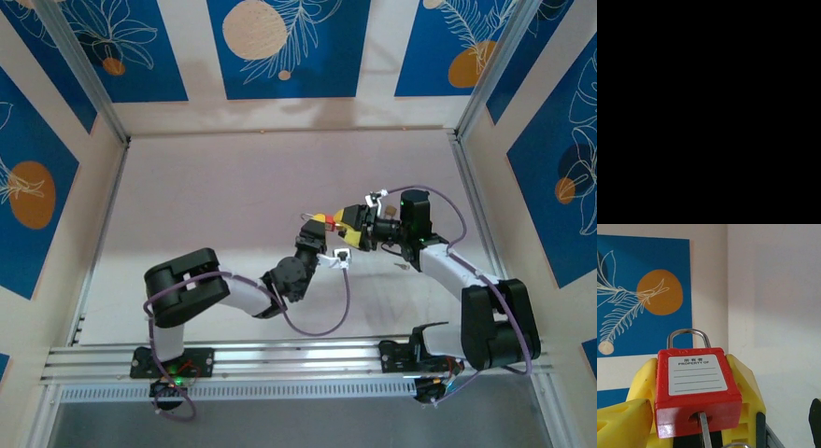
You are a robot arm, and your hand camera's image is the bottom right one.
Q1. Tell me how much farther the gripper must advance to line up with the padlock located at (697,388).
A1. about 6 millimetres

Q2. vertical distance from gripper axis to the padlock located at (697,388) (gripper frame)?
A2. 7 millimetres up

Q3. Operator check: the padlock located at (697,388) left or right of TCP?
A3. left

